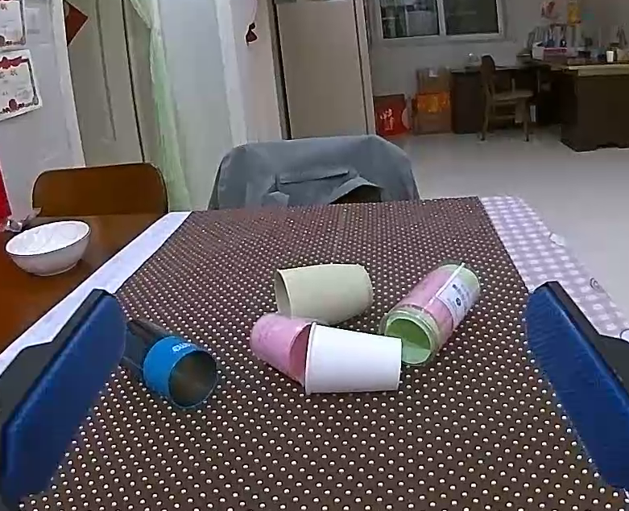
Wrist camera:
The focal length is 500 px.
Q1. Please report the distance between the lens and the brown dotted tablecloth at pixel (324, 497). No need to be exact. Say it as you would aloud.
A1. Three hundred sixty-eight millimetres

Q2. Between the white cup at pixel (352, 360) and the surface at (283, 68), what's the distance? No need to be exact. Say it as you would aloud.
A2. Three thousand eight hundred forty-eight millimetres

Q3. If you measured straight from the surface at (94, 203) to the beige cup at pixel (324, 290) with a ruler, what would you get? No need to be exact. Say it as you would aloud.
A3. Nine hundred five millimetres

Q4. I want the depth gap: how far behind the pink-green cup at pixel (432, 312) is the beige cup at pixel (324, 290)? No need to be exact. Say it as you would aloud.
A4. Eighty millimetres

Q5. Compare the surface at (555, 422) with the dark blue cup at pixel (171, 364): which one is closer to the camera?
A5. The surface at (555, 422)

